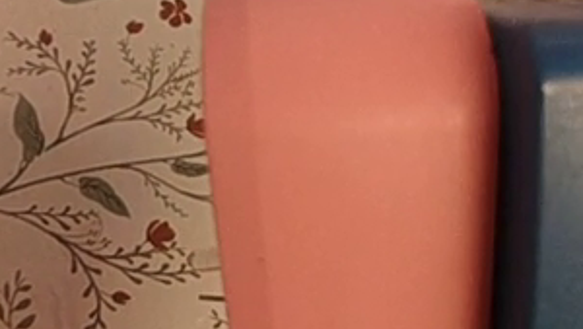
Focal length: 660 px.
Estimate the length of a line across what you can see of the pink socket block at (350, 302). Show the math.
Real span ≈ 2.7 cm
Opposite edges: (228, 302), (488, 302)
Span in pixels = 488 - 228 = 260 px
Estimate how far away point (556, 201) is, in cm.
6.2
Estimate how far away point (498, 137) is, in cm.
6.4
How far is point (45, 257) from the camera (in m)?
0.216
